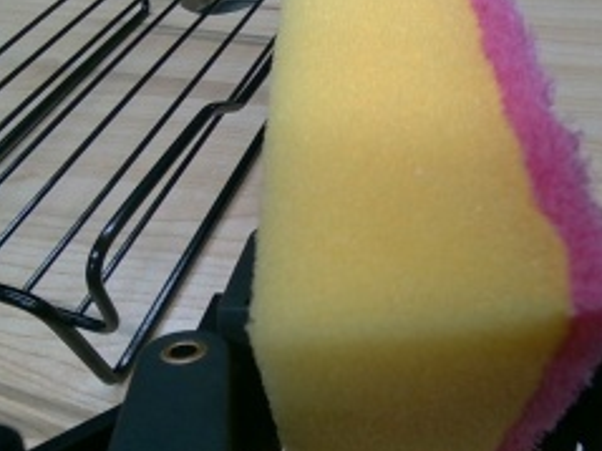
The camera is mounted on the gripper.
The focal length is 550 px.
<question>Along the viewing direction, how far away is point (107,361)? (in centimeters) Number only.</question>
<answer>16.7</answer>
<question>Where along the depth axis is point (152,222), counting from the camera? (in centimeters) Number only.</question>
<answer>20.4</answer>
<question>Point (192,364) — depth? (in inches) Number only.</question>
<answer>2.9</answer>
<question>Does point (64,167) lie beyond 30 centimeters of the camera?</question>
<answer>No.</answer>
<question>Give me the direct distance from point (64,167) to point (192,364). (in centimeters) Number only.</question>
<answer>17.0</answer>
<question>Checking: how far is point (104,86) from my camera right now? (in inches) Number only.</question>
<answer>10.4</answer>
